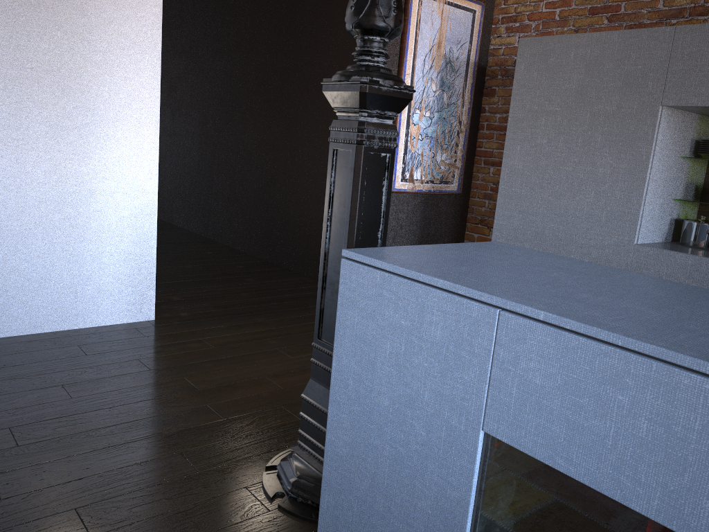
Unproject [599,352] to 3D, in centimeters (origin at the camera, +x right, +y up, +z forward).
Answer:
(40, -14, 100)

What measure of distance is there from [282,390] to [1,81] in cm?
190

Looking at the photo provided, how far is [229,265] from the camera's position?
509 centimetres

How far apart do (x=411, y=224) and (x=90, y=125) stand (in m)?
2.40

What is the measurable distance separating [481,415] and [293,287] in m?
3.42

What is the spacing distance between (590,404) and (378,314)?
0.54 m

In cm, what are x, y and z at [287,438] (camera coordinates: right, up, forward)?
(-25, -63, 229)

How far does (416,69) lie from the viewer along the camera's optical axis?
429cm

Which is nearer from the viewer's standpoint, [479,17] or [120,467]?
[120,467]

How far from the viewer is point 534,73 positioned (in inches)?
145

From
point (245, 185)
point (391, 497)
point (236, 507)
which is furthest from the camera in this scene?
point (245, 185)

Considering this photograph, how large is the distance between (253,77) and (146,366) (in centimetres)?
333

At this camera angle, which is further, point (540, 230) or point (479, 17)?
point (479, 17)

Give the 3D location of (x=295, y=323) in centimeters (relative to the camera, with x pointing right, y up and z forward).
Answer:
(-35, -32, 369)

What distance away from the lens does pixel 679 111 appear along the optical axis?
3.26 m

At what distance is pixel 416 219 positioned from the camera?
469cm

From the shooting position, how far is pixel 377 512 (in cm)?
147

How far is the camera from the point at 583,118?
3.46 meters

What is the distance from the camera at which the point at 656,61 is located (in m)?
3.13

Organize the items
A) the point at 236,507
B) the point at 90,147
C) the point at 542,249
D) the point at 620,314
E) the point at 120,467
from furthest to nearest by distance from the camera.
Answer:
1. the point at 542,249
2. the point at 90,147
3. the point at 120,467
4. the point at 236,507
5. the point at 620,314

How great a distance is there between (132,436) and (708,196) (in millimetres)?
3386

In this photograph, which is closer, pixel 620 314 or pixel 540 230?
pixel 620 314

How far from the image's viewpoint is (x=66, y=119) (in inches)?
118
